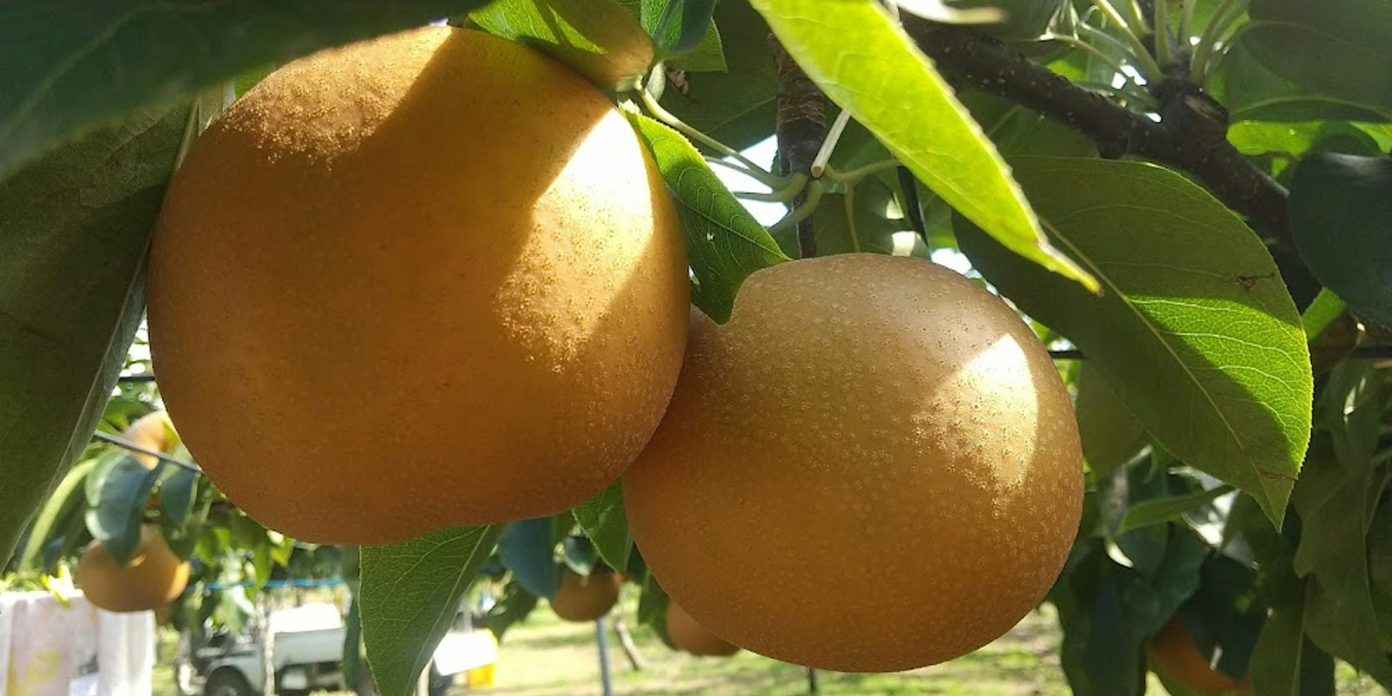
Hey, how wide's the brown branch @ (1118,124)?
about 2.8 cm
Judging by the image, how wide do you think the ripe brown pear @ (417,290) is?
about 9.2 cm
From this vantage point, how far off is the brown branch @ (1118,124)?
about 47.2 cm
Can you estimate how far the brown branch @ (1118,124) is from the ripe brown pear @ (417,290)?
about 26.4 cm
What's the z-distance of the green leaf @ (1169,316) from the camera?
about 39.2 cm
